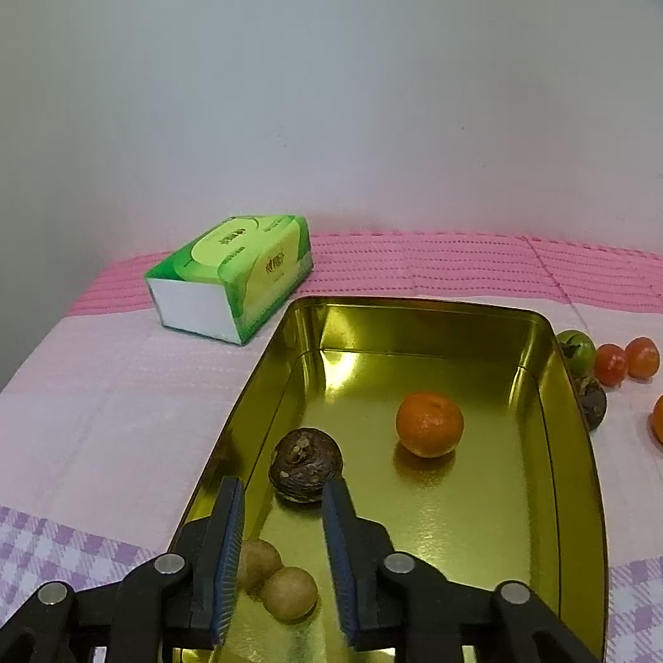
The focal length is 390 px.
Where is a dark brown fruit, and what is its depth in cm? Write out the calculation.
Position in the image: (307, 457)
Opposite edges: (281, 494), (328, 435)
Size in pixels = sqrt((328 - 281)**2 + (494 - 435)**2) = 75 px
True size ~ 3.9 cm
Distance from the camera = focal length * true size / size in pixels = 390 * 3.9 / 75 = 20.3 cm
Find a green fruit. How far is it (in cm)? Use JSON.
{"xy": [578, 349], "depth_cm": 20.4}
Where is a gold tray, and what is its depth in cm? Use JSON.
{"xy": [511, 506], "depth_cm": 17.5}
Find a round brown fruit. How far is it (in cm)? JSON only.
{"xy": [289, 595], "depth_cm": 15.1}
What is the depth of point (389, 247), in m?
0.40
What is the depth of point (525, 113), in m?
0.28
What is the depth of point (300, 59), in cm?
30.0
